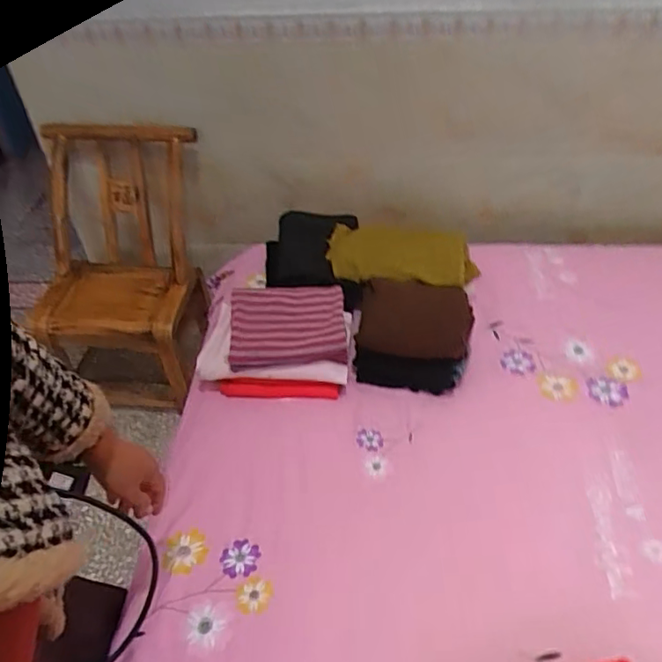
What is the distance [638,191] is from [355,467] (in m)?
1.157

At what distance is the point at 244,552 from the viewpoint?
821mm

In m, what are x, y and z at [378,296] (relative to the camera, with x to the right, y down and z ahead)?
(0.088, -0.064, 1.033)

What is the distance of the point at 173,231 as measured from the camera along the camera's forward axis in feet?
5.293

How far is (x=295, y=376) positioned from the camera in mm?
994

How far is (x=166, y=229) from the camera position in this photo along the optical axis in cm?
161.6

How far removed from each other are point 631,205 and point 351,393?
104.4 centimetres

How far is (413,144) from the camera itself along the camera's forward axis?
1449mm

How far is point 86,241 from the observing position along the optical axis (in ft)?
5.633

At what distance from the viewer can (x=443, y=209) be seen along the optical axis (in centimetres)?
158.8

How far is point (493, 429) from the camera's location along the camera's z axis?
971 mm

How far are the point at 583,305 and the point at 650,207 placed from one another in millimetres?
605

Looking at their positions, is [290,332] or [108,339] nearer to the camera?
[290,332]

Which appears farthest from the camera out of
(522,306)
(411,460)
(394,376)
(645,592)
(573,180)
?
(573,180)

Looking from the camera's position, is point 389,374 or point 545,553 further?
point 389,374

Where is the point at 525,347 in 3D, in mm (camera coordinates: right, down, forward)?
(371, 31, 1078)

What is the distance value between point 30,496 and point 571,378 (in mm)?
926

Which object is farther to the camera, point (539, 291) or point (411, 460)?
point (539, 291)

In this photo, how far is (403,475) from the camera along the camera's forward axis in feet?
3.003

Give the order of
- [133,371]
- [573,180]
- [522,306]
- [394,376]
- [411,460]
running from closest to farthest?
1. [411,460]
2. [394,376]
3. [522,306]
4. [573,180]
5. [133,371]

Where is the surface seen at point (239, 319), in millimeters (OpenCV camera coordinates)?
(-162, -20, 1002)

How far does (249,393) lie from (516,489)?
0.474 meters

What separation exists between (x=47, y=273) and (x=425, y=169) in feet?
4.156
